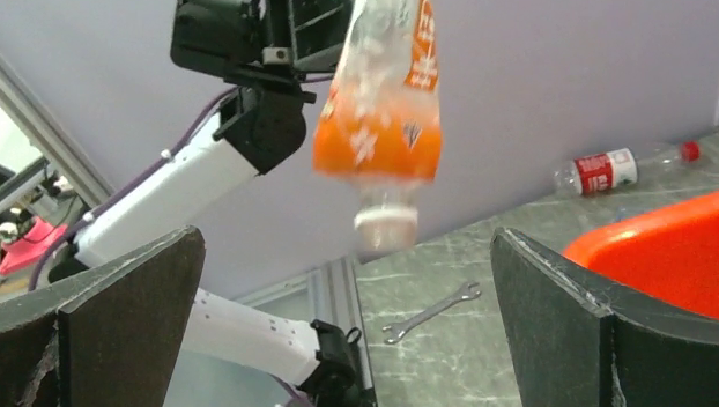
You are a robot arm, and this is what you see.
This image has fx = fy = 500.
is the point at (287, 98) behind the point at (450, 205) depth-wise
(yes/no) No
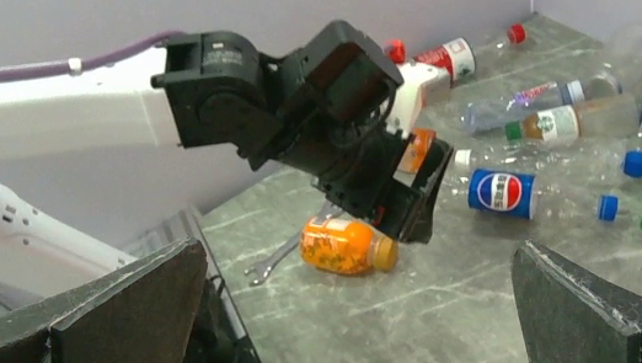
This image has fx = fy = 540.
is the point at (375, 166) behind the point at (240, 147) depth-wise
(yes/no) Yes
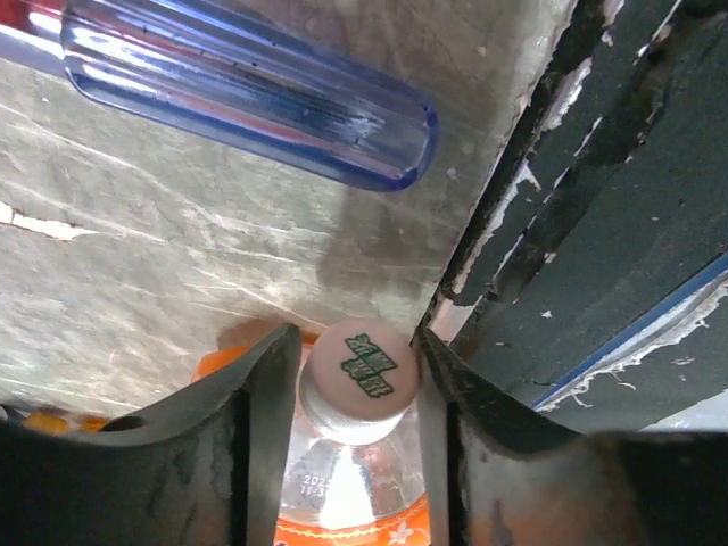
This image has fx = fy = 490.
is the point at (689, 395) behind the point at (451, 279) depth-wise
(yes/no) Yes
